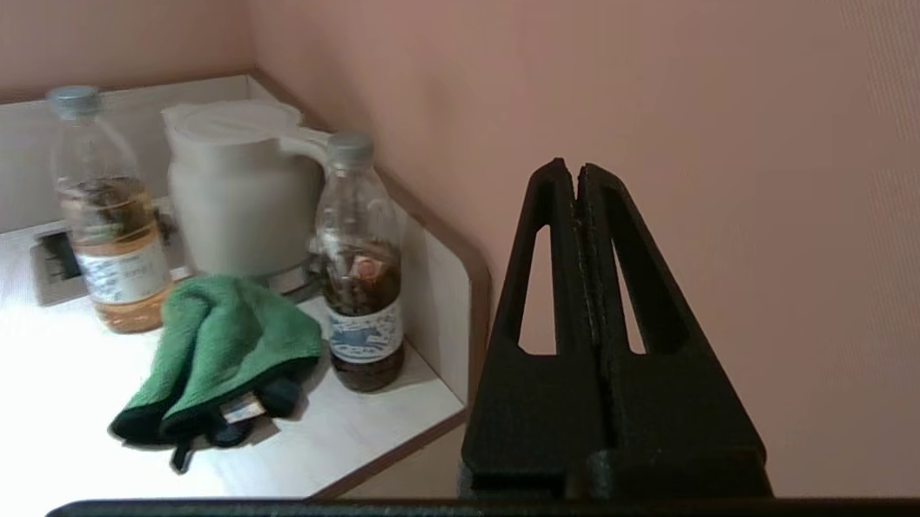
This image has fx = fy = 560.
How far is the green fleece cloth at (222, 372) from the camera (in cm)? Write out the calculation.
Actual span ≈ 12.6 cm
Endpoints: (195, 436), (260, 287)
Apparent span = sqrt((260 - 195)^2 + (436 - 287)^2) = 163 px
Distance from the camera = focal length * actual span / apparent span = 560 * 12.6 / 163 = 43.3 cm
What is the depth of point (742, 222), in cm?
26.4
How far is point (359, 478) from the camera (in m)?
0.443
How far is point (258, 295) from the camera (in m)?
0.494
